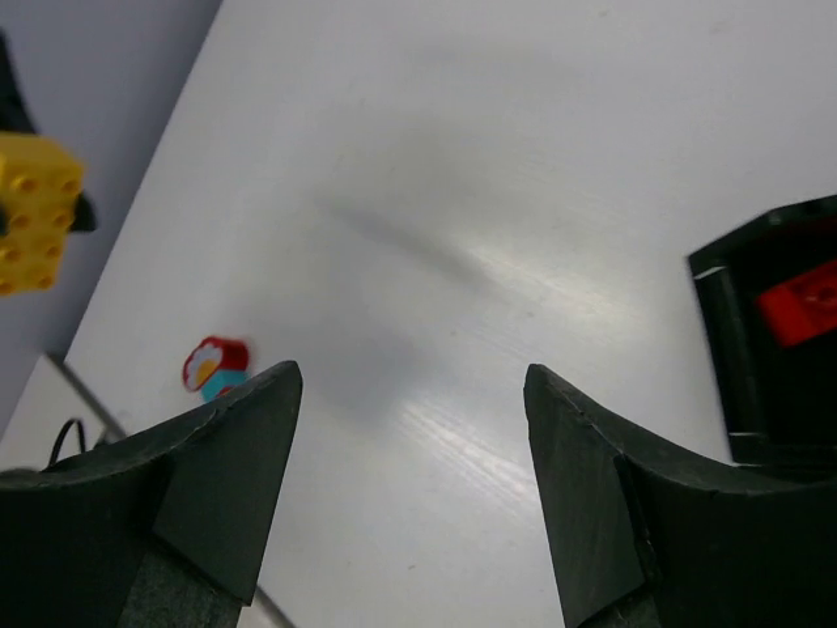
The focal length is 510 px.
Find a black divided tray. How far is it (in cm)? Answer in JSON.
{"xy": [721, 353], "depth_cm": 28.1}
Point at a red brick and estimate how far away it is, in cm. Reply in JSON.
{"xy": [801, 300], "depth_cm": 27.6}
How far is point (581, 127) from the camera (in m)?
0.376
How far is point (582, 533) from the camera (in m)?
0.090
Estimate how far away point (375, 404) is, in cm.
42.4
